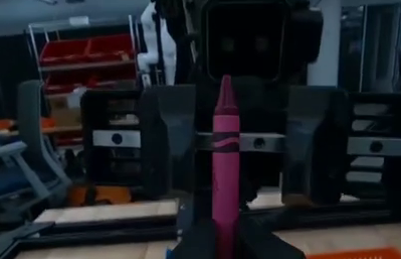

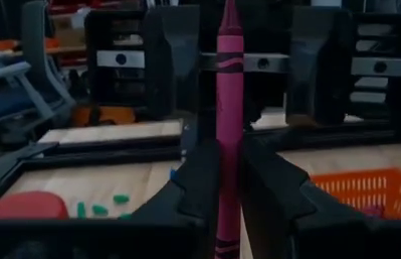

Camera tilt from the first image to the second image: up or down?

down

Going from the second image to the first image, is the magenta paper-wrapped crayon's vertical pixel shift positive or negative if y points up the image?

negative

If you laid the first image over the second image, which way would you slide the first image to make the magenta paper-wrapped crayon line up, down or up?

up

